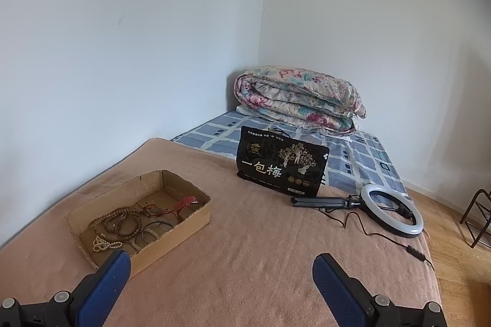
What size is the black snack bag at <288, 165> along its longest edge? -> approx. 0.236 metres
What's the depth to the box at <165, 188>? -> approx. 0.537 metres
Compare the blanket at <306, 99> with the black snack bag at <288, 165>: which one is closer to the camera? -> the black snack bag
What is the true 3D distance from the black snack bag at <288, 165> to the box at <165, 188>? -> approx. 0.318 metres
